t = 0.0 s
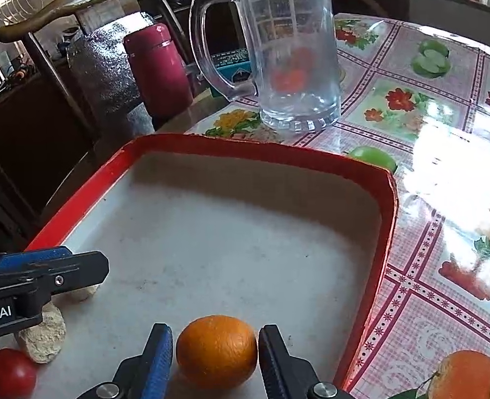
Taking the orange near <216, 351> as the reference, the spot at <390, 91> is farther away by 19.4 cm.
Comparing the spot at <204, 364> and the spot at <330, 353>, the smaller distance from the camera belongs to the spot at <204, 364>.
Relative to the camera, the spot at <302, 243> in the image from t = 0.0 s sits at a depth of 17.4 cm.
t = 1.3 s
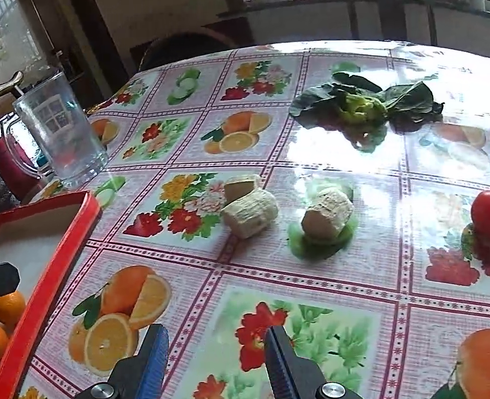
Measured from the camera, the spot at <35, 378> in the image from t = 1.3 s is 15.8 cm away.
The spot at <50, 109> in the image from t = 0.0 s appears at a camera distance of 87.3 cm.
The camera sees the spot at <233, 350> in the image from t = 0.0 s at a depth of 10.4 cm.
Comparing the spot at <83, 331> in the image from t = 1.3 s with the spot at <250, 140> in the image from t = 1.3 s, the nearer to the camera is the spot at <83, 331> in the image from t = 1.3 s.
